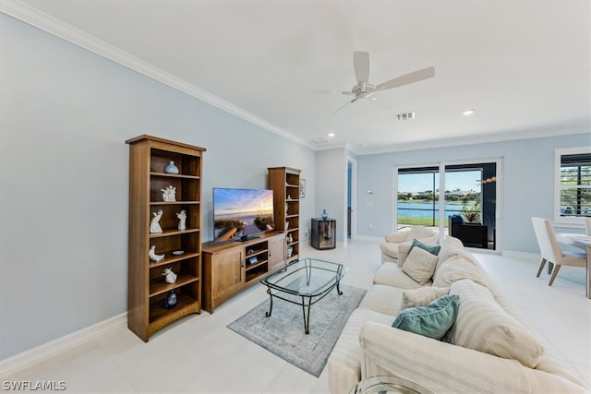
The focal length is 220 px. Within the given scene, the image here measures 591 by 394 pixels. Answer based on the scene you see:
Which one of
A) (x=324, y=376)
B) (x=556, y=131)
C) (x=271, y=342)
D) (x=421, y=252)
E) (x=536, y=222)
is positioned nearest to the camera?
(x=324, y=376)

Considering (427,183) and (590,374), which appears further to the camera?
(427,183)

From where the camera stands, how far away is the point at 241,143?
3.64 metres

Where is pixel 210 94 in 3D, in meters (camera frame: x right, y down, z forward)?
(-1.18, -1.42, 2.98)

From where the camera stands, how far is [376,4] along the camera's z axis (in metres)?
1.57

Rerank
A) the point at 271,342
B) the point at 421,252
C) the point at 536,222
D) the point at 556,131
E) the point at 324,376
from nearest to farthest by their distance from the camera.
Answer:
1. the point at 324,376
2. the point at 271,342
3. the point at 421,252
4. the point at 536,222
5. the point at 556,131

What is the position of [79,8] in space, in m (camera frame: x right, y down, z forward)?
(-1.66, -1.45, 1.66)

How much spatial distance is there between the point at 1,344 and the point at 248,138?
10.9ft

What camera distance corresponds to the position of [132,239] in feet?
7.10

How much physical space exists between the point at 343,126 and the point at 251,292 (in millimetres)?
3410

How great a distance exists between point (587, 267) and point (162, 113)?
586 centimetres

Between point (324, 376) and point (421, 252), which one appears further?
point (421, 252)

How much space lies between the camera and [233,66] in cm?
235

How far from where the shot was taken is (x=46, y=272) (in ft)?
5.79

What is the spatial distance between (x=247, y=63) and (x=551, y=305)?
4597 millimetres

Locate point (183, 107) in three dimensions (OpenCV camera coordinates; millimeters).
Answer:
(-1431, -1143, 2746)

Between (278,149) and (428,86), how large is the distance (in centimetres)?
279

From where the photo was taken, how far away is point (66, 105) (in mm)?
1876

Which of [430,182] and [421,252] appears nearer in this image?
[421,252]

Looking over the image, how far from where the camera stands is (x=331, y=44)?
6.51 feet

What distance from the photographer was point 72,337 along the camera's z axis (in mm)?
1886

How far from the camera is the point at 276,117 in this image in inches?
151

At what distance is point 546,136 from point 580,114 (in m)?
1.05
